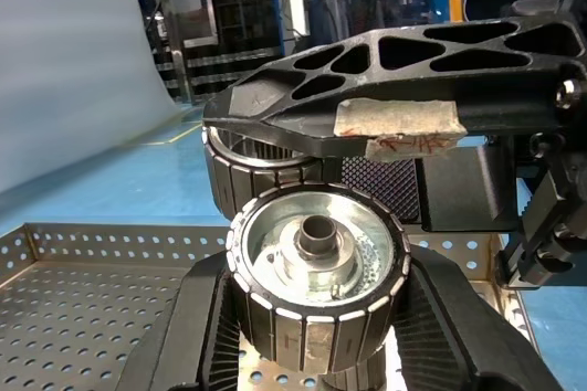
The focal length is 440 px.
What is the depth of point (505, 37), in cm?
8.1
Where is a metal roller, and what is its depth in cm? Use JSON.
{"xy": [320, 252], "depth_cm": 8.1}
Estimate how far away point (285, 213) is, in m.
0.094
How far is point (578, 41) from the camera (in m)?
0.075
